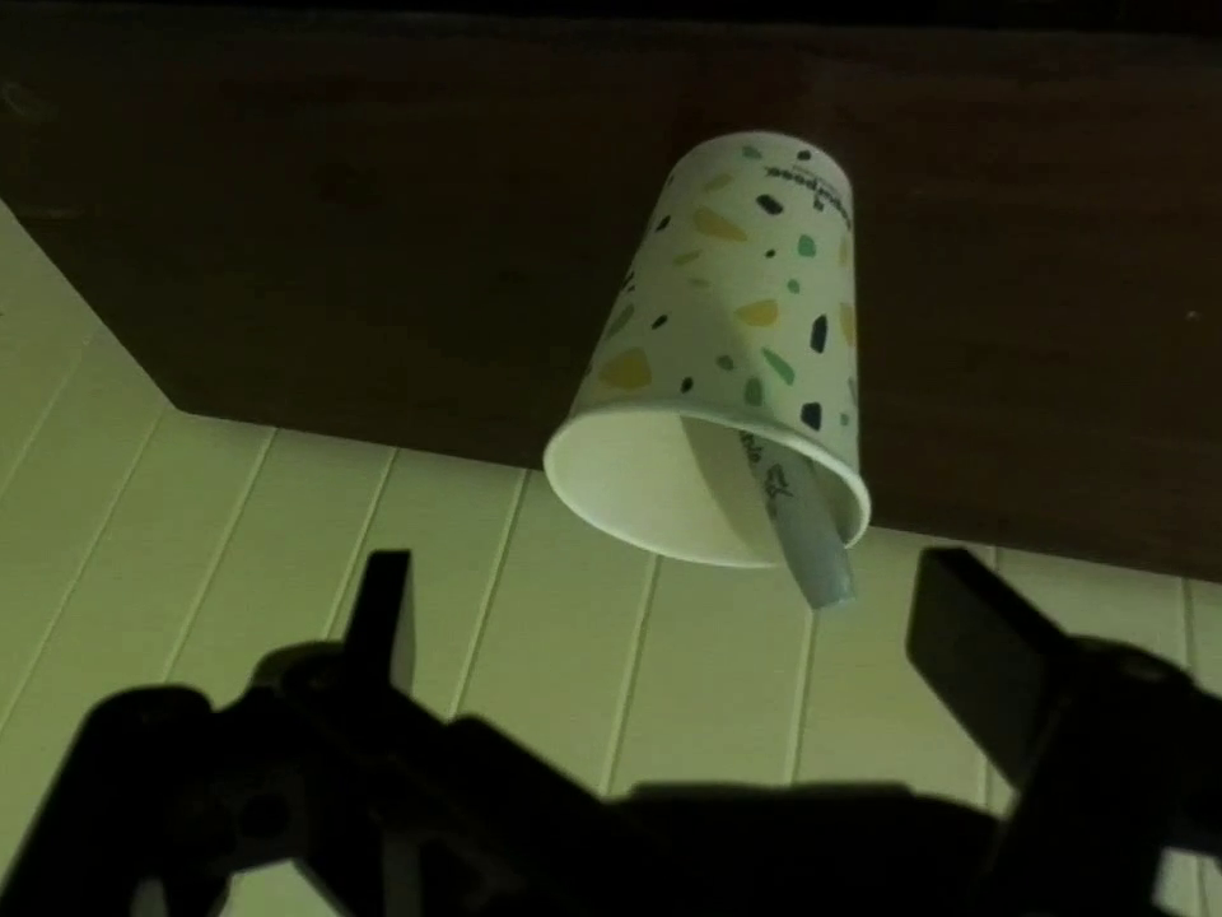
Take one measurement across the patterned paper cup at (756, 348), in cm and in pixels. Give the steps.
Real size ~ 13.0 cm
Endpoints: (684, 561), (823, 152)
Size in pixels = sqrt((823 - 684)**2 + (561 - 152)**2) = 432 px
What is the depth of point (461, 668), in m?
0.497
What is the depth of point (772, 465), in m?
0.264
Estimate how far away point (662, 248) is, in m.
0.268
